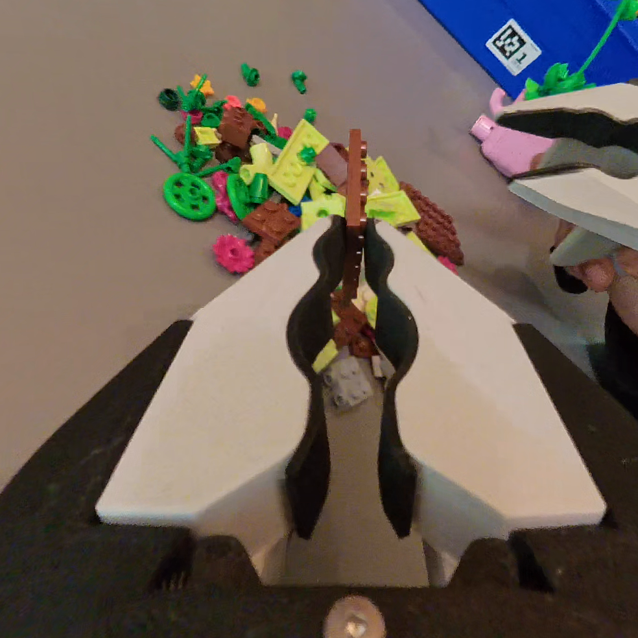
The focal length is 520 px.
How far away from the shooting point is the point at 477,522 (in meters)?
0.066

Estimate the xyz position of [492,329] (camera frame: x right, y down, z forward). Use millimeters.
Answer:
(32, 1, 92)

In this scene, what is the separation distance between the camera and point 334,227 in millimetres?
124

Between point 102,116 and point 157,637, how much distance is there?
17.2 cm

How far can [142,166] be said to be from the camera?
0.596ft

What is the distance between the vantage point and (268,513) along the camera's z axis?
0.071 metres

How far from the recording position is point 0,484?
0.406ft

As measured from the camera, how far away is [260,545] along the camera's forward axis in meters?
0.074

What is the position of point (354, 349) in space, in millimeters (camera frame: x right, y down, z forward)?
(14, 10, 199)

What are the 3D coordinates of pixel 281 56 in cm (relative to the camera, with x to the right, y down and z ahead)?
(-1.8, -13.8, 26.4)

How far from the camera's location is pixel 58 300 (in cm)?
14.7

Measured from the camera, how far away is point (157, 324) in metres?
0.161

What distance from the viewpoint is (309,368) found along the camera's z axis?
0.087 meters
